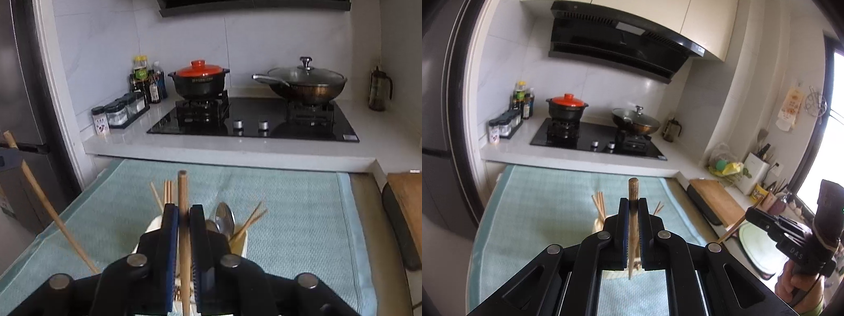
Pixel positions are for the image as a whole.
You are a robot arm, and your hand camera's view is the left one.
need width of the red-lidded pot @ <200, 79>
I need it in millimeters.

203 mm

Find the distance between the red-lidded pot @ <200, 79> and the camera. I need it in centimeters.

92.8 cm

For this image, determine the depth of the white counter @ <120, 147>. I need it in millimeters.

890 mm

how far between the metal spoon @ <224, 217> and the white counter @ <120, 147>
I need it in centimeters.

59.8 cm

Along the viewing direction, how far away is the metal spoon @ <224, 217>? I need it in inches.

14.8 in

